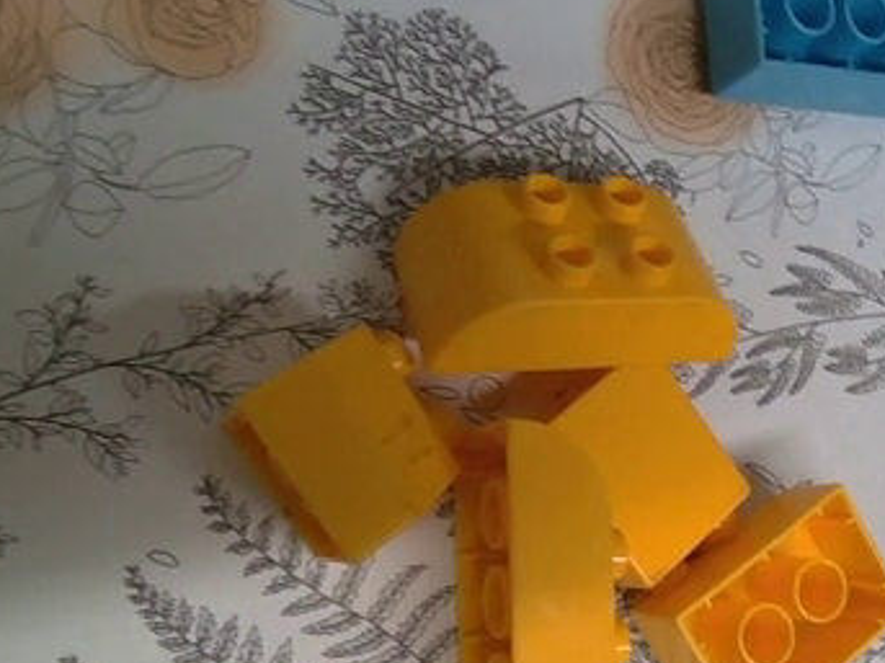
<question>Interpolating halfway from the blue rectangular plastic brick seen at <847, 27> toward the yellow lego seen at <527, 274>, is the new point to the left or right of where you started?</question>
<answer>Left.</answer>
<question>If the yellow lego seen at <527, 274> is tapped gently on its left side as the camera sees it, so it shifts a bit, are the blue rectangular plastic brick seen at <847, 27> and the yellow lego seen at <527, 274> closer together or further apart afterwards?</question>
<answer>Closer together.</answer>
